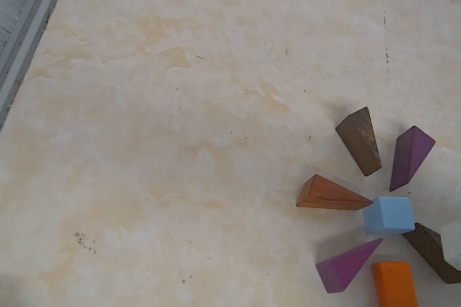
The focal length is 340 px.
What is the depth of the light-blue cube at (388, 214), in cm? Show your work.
True span ~ 3.2 cm
Endpoints: (388, 197), (388, 234)
Span in the image = 234 - 197 = 37 px
Depth = focal length * true span / span in the image = 340 * 3.2 / 37 = 29.4 cm
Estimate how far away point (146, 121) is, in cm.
35.7
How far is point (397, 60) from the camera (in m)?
0.408
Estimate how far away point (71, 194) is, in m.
0.327
